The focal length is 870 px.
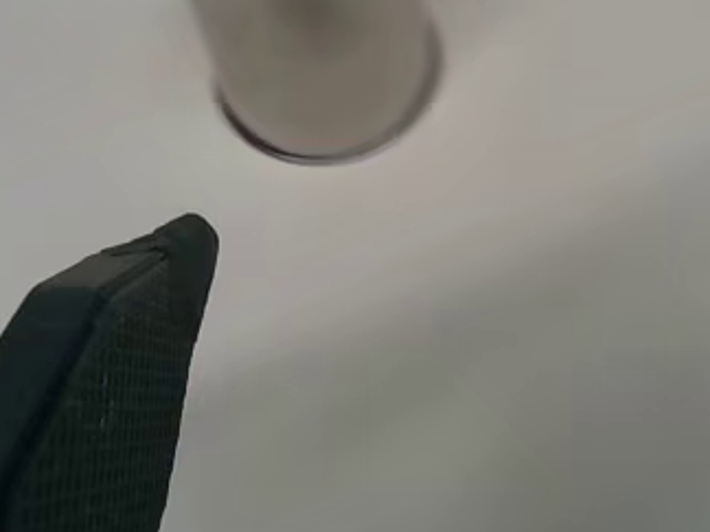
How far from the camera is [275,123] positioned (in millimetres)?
210

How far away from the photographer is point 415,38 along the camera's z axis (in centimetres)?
20.8

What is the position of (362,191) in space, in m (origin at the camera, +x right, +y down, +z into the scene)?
(0.002, -0.018, 0.207)

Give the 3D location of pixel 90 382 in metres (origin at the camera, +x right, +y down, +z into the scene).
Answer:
(-0.020, 0.009, 0.071)

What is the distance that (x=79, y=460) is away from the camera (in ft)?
0.226

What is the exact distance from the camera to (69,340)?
7.0 centimetres

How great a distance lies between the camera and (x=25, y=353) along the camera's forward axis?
7.0cm

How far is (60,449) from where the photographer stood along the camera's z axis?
66 millimetres

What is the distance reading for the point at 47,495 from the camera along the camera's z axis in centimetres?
6.5

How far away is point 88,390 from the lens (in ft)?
0.231

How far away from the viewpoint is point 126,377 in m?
0.077

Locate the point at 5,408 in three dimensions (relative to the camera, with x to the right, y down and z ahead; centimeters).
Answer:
(-2.5, 1.0, 6.5)
